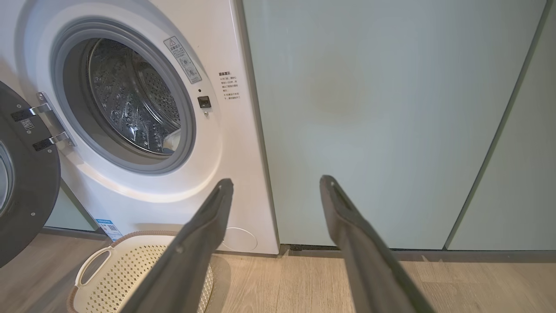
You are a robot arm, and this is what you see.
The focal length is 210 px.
In this picture, how far from the camera is the surface at [69, 261]?
[A] 31.3 centimetres [B] 48.0 centimetres [C] 73.8 centimetres

C

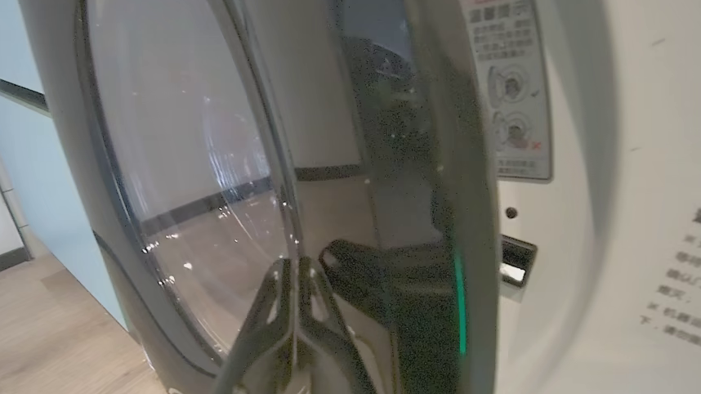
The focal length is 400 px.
In this picture, how far from the camera is the surface at [546, 260]?
[A] 3.1 centimetres [B] 10.2 centimetres [C] 18.6 centimetres [D] 5.6 centimetres

C

